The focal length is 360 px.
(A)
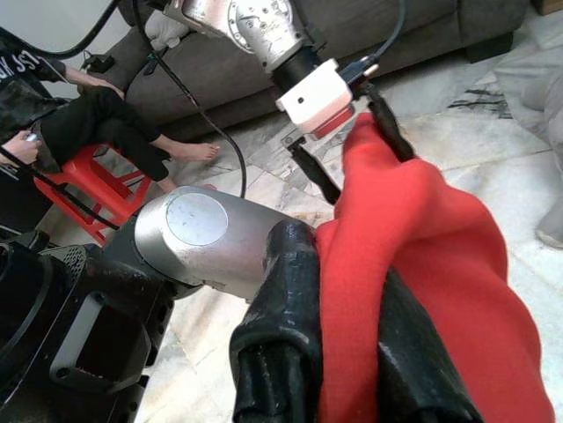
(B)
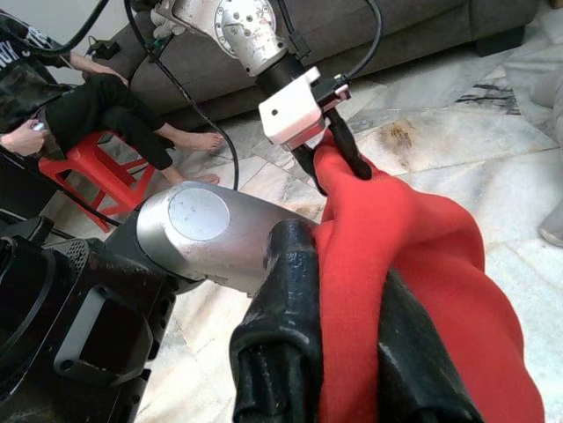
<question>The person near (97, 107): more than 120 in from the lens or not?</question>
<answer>No</answer>
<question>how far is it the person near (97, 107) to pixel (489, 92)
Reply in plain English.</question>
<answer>About 51.5 in apart.</answer>
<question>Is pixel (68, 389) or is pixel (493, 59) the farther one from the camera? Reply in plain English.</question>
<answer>Pixel (493, 59), by depth.</answer>
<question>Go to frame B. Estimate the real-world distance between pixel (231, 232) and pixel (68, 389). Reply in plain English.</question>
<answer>5.9 in or so.</answer>
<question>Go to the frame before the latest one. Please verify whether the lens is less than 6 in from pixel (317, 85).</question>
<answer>No</answer>
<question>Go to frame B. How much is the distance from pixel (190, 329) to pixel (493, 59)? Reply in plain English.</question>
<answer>Roughly 51.6 in in a straight line.</answer>
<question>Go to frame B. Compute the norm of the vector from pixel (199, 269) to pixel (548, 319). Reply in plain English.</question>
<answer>Around 30.5 in.</answer>
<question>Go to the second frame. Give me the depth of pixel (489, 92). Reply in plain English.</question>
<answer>Estimated at 43.4 in.</answer>
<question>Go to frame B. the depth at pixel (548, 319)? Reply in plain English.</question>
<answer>That's 28.7 in.</answer>
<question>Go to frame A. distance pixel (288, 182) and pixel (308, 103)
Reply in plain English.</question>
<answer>approx 42.2 in</answer>
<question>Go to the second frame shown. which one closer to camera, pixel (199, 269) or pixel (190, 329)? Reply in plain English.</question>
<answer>Pixel (199, 269), I think.</answer>
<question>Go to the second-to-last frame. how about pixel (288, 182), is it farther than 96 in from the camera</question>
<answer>No</answer>
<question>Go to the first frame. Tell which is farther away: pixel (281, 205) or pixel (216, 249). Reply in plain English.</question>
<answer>Looks like pixel (281, 205).</answer>
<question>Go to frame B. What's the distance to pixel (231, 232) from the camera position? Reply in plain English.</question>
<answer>I'd say 11.8 in.</answer>
